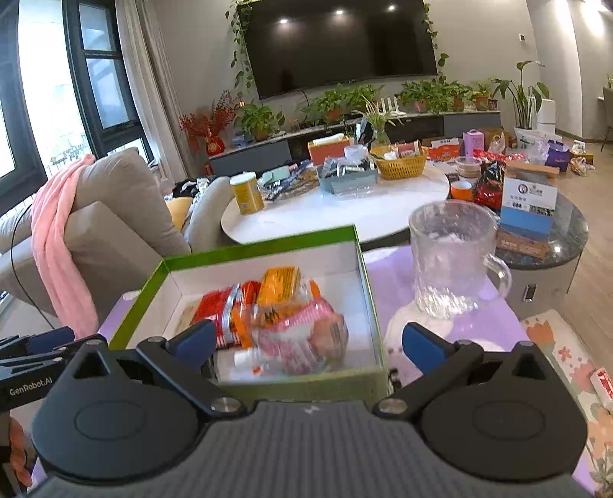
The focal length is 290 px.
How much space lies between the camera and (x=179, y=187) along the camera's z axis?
4.874ft

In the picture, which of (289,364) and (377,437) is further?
(289,364)

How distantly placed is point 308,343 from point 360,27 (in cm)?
252.0

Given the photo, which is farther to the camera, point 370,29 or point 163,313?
point 370,29

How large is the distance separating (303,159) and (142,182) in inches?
73.09

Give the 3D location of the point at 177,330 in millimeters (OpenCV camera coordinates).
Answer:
(-171, 98, 334)

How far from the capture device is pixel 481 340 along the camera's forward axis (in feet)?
0.763

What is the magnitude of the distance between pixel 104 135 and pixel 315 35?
1783 mm

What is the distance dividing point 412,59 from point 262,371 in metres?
2.615

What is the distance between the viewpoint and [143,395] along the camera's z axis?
0.170 ft

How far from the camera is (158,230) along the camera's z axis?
1.882 feet

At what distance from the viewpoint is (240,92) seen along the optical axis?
6.774ft

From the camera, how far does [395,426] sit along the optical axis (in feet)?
0.158

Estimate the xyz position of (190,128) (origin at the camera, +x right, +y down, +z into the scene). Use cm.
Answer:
(-100.5, -106.9, 208.6)

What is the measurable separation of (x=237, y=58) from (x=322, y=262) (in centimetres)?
233.4

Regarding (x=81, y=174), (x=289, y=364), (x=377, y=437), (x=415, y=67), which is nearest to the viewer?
(x=377, y=437)

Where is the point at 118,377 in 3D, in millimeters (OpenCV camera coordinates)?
(-51, 32, 58)

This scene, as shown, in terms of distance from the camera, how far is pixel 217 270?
376 millimetres

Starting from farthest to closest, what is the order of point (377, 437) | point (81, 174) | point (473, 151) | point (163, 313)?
point (473, 151), point (81, 174), point (163, 313), point (377, 437)

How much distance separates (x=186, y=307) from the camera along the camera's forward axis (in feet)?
1.199

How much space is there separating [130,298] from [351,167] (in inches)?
27.00

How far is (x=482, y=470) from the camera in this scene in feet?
0.104

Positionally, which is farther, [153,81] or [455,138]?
[455,138]
